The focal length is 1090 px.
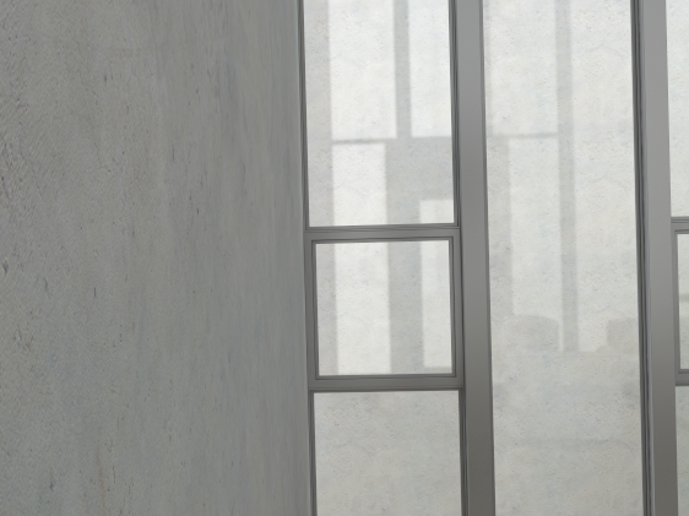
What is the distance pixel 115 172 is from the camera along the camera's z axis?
119 centimetres

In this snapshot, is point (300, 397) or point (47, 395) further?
point (300, 397)

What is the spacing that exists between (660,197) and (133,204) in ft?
15.0

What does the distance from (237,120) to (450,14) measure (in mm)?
3334

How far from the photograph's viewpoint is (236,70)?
2476 mm

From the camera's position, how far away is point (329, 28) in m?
5.59

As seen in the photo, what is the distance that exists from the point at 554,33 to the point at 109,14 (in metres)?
4.68

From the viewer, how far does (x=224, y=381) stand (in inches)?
83.5

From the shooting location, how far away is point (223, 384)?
82.7 inches

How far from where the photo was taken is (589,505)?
5.62m

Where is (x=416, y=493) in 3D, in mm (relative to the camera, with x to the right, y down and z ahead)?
(366, 1209, 5622)

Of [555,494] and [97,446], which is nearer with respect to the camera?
[97,446]

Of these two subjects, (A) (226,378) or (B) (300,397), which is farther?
(B) (300,397)

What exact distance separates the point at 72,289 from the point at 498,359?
476 centimetres

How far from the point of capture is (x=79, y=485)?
1.00m

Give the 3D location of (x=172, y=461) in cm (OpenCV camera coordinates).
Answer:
(-24, 28, 150)

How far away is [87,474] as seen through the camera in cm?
103

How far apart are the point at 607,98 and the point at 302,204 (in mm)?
1636

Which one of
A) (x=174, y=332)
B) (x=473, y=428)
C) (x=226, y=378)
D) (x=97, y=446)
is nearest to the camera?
(x=97, y=446)

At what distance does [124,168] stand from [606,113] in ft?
15.3

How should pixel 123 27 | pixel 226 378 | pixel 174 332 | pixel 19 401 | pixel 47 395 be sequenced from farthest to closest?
pixel 226 378, pixel 174 332, pixel 123 27, pixel 47 395, pixel 19 401

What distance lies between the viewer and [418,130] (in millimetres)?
5597

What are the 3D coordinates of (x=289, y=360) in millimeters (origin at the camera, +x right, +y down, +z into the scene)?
(-211, 396, 4183)
